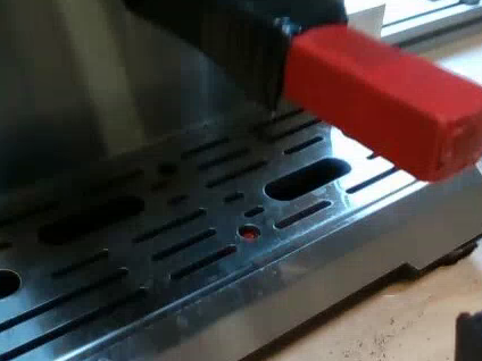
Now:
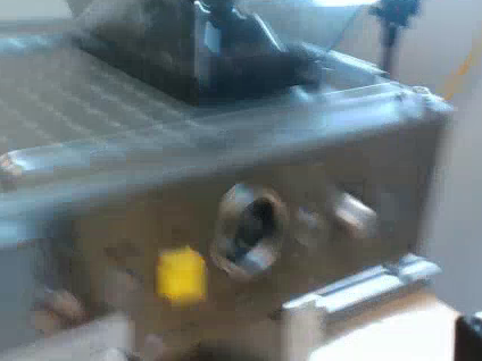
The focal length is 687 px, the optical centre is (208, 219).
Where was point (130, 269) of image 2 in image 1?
out of view
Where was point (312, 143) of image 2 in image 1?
out of view
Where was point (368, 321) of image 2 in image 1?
[437, 60]
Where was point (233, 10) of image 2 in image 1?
out of view
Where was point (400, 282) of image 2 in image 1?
[474, 15]
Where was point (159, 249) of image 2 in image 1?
out of view
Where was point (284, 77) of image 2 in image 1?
out of view
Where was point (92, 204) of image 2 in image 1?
out of view
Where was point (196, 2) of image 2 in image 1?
out of view
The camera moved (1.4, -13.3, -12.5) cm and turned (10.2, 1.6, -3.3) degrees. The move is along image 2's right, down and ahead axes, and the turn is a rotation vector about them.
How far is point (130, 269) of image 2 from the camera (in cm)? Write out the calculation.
Match in image 1: out of view, so can't triangulate
Depth: about 29.2 cm
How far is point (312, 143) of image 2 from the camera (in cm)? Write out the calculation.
Match in image 1: out of view, so can't triangulate
Depth: about 34.1 cm
